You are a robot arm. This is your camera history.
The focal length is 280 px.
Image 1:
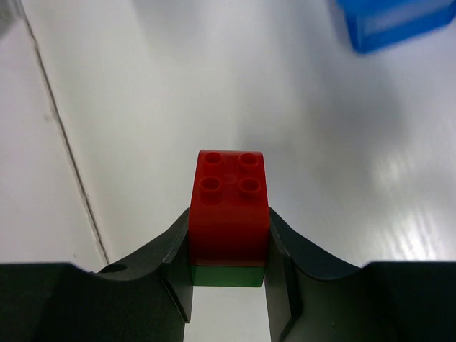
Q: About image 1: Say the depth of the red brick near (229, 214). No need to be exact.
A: ~0.11 m
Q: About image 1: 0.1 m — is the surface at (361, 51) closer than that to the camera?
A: nope
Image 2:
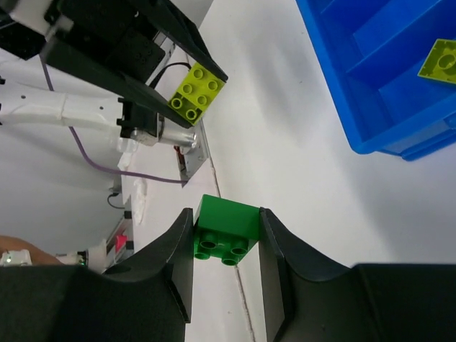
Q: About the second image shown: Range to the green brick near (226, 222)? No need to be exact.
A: ~0.14 m
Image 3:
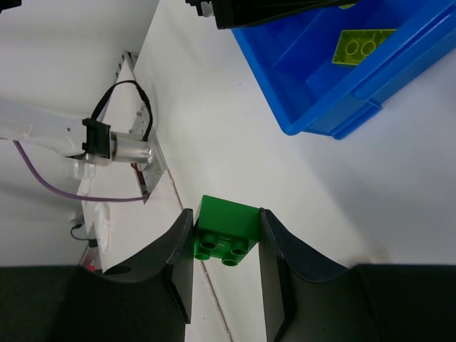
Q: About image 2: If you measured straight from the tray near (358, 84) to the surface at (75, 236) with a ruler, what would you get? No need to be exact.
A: ~1.84 m
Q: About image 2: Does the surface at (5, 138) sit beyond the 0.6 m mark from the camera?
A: yep
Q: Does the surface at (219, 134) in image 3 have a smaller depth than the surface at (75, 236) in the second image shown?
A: yep
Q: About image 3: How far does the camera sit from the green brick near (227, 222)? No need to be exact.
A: ~0.14 m
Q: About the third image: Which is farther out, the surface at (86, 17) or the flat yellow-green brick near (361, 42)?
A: the surface at (86, 17)
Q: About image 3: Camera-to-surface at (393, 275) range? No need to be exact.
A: ~0.03 m
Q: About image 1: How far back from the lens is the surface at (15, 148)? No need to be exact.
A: ~0.37 m
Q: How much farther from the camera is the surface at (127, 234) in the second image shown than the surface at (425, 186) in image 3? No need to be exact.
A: 0.74 m
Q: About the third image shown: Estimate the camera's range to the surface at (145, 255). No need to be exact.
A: ~0.09 m
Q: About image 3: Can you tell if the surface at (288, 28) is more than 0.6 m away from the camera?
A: nope
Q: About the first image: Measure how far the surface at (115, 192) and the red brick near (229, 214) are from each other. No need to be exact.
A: ~0.23 m
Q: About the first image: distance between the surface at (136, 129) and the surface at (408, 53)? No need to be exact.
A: ~0.24 m
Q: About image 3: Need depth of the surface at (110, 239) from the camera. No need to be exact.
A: ~0.85 m
